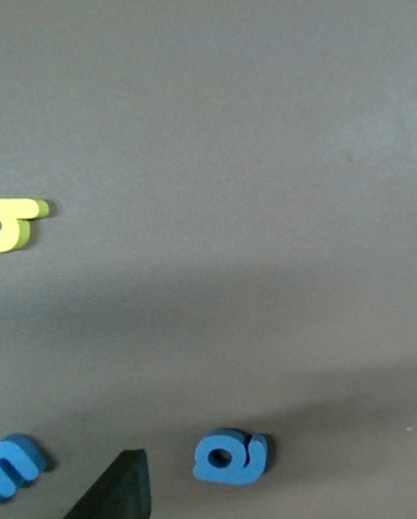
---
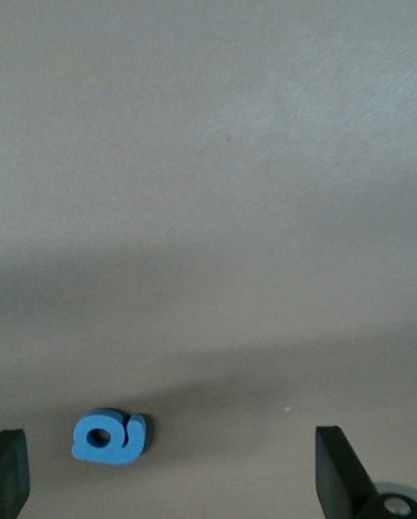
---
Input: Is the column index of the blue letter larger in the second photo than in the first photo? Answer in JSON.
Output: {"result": "no"}
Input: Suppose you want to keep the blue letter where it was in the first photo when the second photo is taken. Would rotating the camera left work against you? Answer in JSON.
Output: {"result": "no"}
